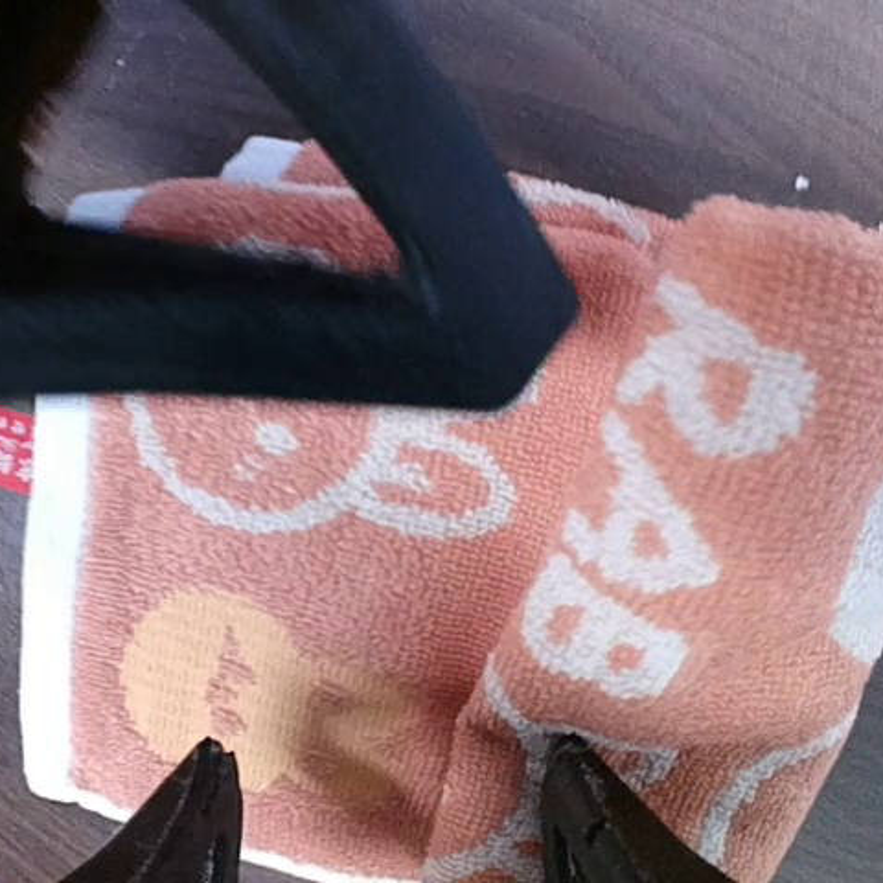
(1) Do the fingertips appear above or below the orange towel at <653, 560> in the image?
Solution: Below
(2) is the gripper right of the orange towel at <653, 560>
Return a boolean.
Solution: False
